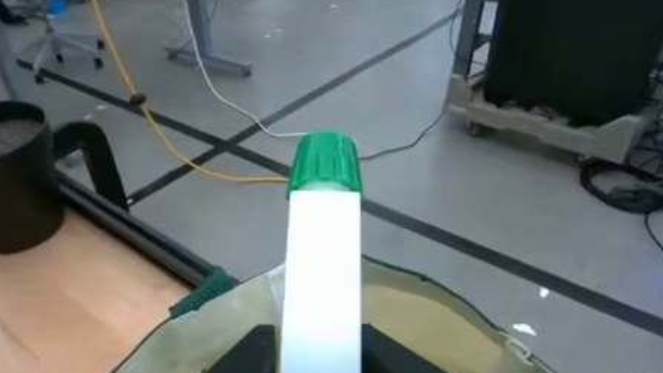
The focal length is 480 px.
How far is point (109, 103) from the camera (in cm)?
263.7
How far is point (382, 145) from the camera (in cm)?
211.2
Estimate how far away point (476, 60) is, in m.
2.28
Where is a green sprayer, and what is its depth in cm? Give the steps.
Position in the image: (322, 312)
Edges: (280, 328), (360, 329)
Apparent span = √((360 − 280)² + (329 − 328)²) = 80 px
Real span ≈ 1.5 cm
Distance = focal length × real span ÷ apparent span = 480 × 1.5 ÷ 80 = 9.0 cm
